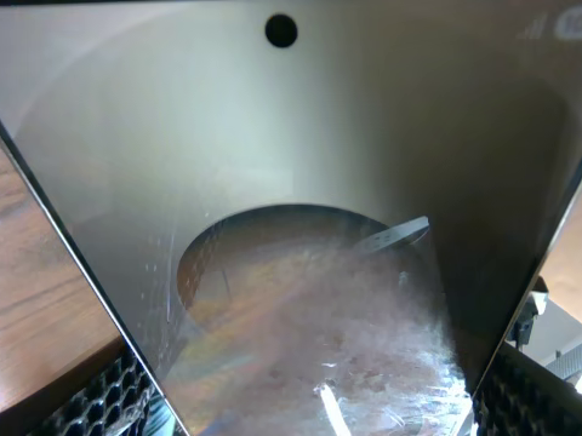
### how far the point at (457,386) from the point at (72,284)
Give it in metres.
Taking depth into account, the point at (457,386) and the point at (72,284) are 0.211 meters apart.

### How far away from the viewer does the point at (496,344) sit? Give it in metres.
The camera sees the point at (496,344) at a depth of 0.071 meters.

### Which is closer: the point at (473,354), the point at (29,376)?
Weighing the point at (473,354) against the point at (29,376) for camera distance, the nearer is the point at (473,354).

